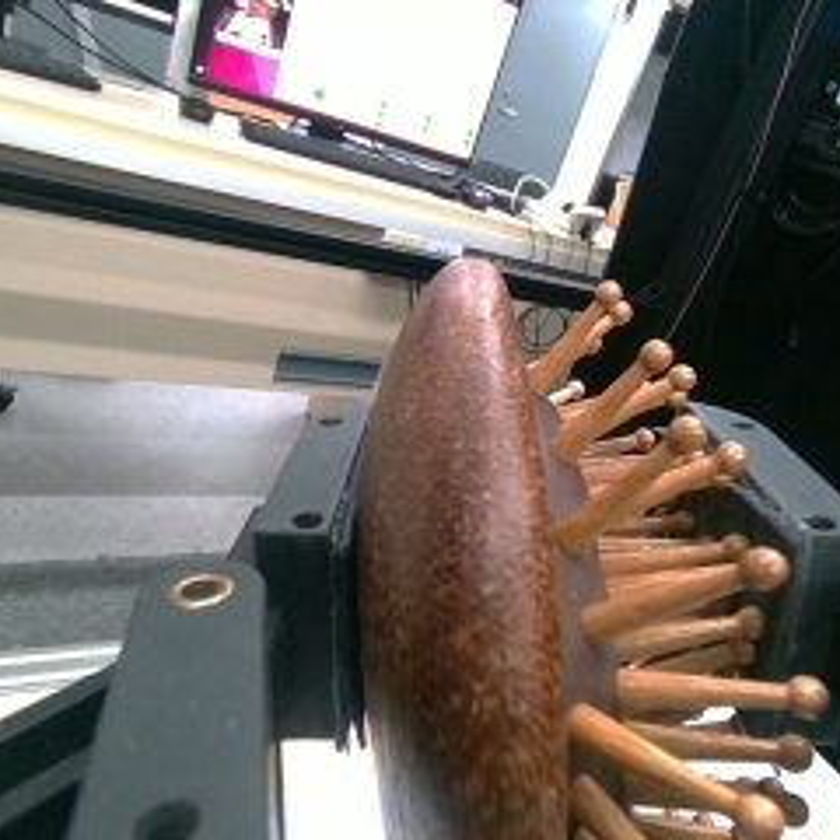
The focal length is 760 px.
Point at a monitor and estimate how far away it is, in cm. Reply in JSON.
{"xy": [376, 68], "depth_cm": 153.3}
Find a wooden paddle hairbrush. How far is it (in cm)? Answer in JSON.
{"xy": [516, 533], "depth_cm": 7.0}
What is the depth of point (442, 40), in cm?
155.4
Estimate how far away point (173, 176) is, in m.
1.117
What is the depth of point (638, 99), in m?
4.672
